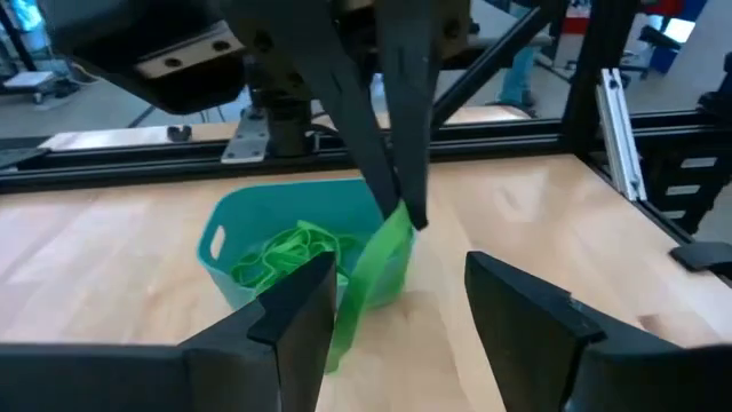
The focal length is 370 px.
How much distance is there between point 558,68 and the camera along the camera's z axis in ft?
11.509

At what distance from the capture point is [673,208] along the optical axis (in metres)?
0.522

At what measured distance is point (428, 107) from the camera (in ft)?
0.344

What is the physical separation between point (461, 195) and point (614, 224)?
150mm

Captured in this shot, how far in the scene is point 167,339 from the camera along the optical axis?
0.874 feet

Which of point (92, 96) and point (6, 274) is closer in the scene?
point (6, 274)

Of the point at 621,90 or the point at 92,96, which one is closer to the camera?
the point at 621,90

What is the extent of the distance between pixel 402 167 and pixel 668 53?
13.485 feet

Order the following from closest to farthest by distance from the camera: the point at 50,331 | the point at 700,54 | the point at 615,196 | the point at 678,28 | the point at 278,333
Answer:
the point at 278,333, the point at 50,331, the point at 615,196, the point at 700,54, the point at 678,28

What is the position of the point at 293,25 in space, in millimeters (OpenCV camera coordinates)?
(-22, -53, 106)

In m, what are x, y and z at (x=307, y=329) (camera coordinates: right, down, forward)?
(-0.012, 0.024, 0.073)

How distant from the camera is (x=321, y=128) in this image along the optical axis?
0.466 meters

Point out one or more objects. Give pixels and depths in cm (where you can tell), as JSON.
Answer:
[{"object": "green rubber band", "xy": [364, 280]}, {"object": "teal-green basket", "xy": [286, 205], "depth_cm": 33.1}]

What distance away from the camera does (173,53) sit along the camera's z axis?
0.132 meters

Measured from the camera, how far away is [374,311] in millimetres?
281

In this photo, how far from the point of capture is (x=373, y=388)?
232mm

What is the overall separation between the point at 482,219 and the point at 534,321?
0.310 metres

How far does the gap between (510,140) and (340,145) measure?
0.714 feet
